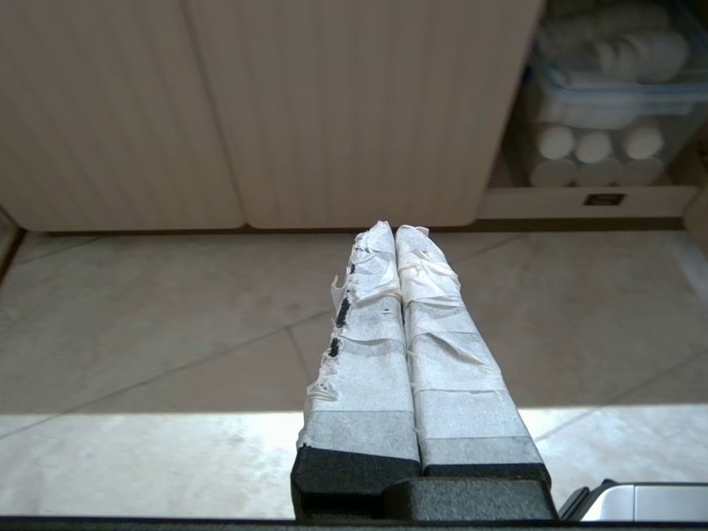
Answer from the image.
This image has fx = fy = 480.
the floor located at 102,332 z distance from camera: 0.812 m
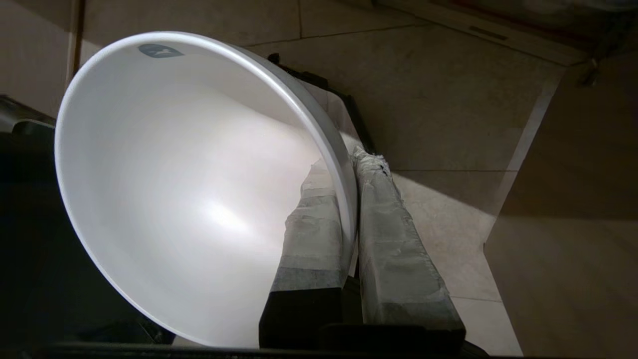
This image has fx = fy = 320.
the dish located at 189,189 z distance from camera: 0.158 m
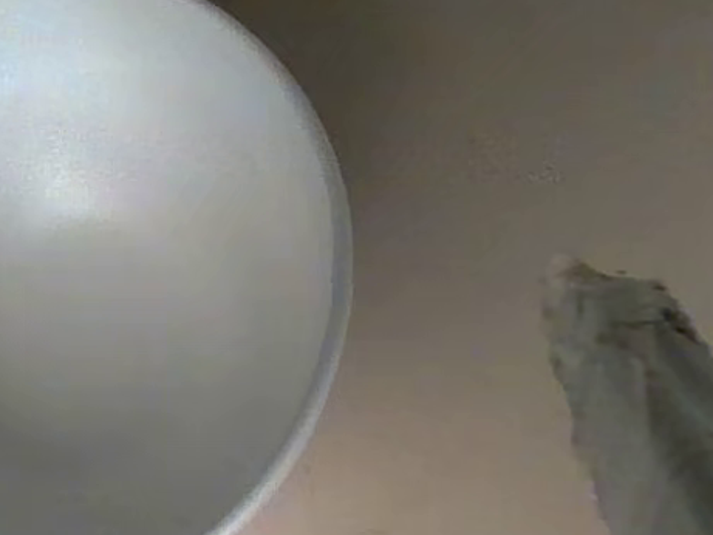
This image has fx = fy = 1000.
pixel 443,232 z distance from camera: 0.233 m
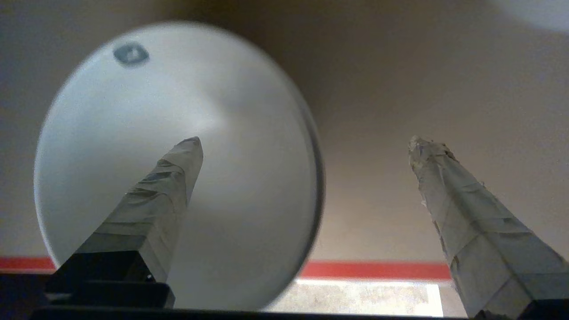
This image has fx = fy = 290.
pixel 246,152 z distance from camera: 0.153 m
